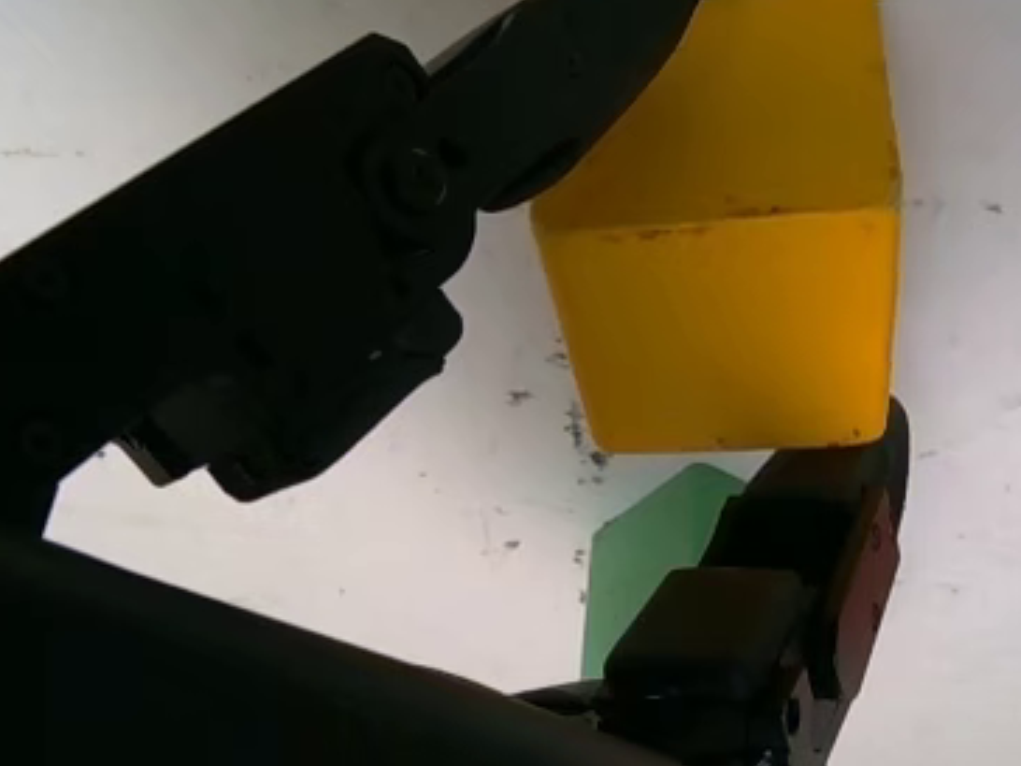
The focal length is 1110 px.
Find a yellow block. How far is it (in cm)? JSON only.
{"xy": [730, 214], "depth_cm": 13.7}
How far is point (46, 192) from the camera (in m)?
0.20
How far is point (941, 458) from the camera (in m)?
0.25
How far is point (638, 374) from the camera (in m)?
0.16
